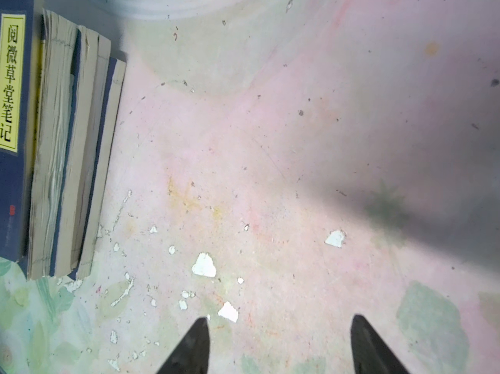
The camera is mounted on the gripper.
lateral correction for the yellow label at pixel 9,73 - left 178 millimetres
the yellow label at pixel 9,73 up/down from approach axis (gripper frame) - up 67 millimetres
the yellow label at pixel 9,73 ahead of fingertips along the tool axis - 118 millimetres
